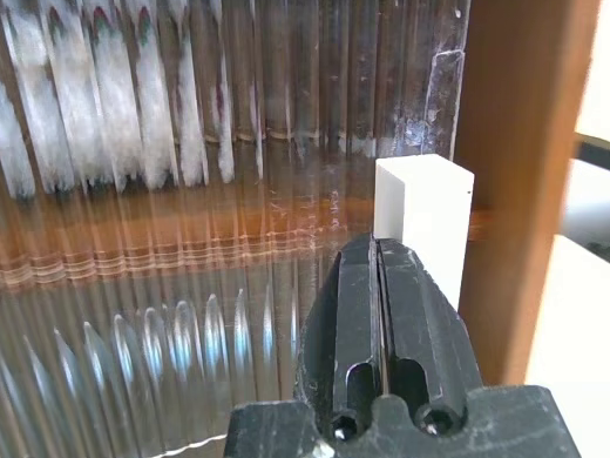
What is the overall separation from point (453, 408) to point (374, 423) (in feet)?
0.04

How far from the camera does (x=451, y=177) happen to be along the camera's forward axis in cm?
11.1

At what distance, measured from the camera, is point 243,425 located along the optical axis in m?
0.06

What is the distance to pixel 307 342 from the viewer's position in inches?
3.16

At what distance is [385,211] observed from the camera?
121 mm

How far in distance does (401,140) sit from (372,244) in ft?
0.26

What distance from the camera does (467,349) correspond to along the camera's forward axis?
76mm

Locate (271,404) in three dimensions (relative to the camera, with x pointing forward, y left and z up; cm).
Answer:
(6.5, 0.5, -2.4)

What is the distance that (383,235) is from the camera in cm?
12.2

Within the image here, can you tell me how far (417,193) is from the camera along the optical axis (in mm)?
109

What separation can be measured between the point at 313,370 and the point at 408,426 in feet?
0.06

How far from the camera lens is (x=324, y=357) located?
74mm

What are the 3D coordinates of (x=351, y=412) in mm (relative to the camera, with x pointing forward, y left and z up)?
(65, -6, -26)

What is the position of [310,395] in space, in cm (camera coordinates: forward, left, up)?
(7.0, -0.1, -2.5)

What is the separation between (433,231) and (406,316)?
4.2 cm

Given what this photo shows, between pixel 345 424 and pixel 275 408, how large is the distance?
1.0cm

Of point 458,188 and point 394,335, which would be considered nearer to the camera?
point 394,335

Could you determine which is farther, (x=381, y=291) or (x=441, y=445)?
(x=381, y=291)

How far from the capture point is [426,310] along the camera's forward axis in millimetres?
79

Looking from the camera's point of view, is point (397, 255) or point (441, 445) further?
point (397, 255)
